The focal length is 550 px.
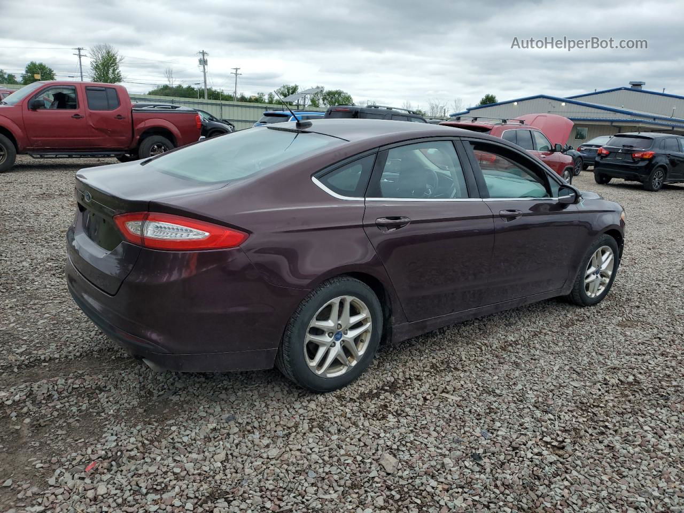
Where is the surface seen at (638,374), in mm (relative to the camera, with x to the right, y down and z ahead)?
(2034, 807, 3738)

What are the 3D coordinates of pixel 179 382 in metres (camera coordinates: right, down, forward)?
(-0.97, 0.75, 3.26)

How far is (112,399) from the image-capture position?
3006mm

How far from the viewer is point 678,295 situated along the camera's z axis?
5590 millimetres

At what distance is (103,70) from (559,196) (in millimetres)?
57158

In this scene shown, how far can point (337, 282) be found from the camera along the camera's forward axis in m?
2.98

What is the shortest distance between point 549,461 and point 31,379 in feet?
9.45

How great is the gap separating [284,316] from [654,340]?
10.5 ft

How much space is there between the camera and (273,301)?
276 centimetres

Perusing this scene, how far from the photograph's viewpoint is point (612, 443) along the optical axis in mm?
2896

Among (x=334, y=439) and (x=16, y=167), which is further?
(x=16, y=167)

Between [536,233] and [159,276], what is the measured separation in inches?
110

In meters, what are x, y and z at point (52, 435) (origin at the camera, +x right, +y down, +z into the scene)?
(-1.42, 0.88, 2.66)

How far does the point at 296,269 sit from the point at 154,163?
55.7 inches

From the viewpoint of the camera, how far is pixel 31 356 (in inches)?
135

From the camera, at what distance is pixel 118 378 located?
127 inches

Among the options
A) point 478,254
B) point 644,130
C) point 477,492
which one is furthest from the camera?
point 644,130

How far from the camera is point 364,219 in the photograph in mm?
3080

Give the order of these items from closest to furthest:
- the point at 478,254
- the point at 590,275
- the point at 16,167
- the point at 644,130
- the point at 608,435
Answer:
the point at 608,435 < the point at 478,254 < the point at 590,275 < the point at 16,167 < the point at 644,130

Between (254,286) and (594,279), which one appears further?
(594,279)

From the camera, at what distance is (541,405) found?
10.6ft

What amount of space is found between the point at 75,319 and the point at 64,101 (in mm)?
9746

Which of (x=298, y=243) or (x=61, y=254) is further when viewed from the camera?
(x=61, y=254)
